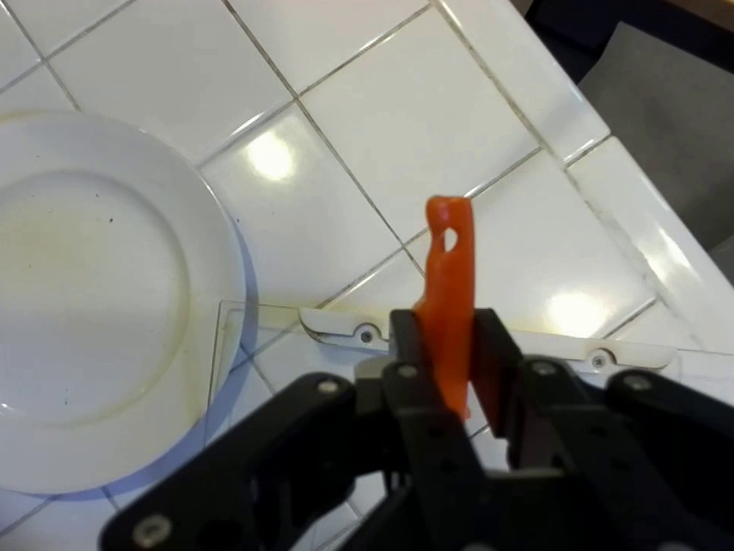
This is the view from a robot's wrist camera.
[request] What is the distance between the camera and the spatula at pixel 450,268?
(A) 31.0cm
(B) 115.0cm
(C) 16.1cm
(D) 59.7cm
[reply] (C)
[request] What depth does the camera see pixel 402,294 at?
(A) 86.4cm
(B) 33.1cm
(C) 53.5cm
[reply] (B)
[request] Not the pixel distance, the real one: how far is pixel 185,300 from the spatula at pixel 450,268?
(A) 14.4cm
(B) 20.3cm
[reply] (B)
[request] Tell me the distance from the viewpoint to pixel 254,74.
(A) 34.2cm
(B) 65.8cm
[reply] (A)
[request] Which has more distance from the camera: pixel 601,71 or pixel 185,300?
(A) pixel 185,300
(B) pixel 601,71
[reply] (B)
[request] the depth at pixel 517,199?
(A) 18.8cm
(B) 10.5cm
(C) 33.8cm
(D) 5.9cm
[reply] (C)
